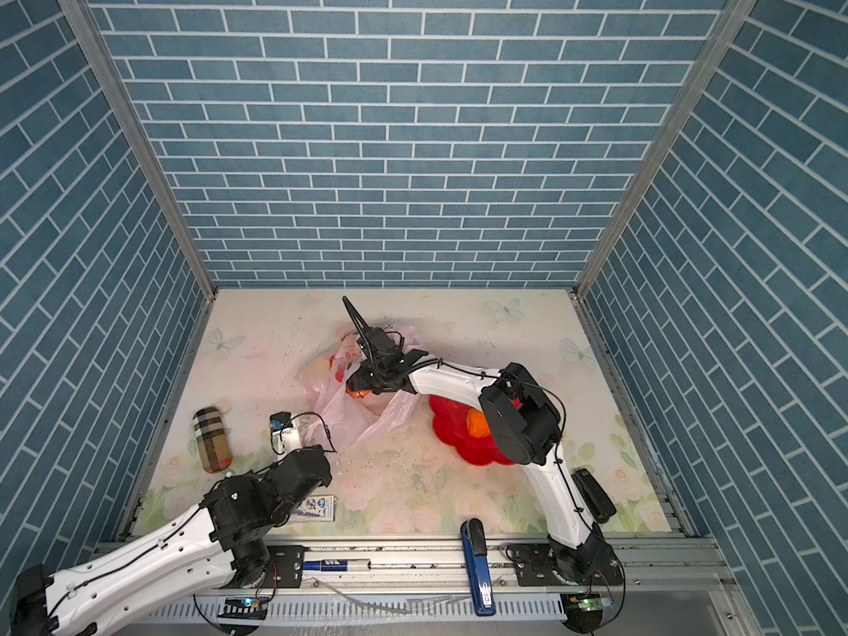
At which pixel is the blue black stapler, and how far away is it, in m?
(473, 526), 0.758 m
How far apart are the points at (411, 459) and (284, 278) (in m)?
0.69
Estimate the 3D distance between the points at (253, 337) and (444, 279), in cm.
61.3
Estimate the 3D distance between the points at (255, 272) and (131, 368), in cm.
47.0
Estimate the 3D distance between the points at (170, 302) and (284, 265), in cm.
33.4
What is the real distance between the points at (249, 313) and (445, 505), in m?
0.77
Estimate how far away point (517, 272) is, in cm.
122.3
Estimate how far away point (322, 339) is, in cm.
111.8
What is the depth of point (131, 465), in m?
0.88
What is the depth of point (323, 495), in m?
0.83
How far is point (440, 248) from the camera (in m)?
1.15
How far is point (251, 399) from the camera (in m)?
0.99
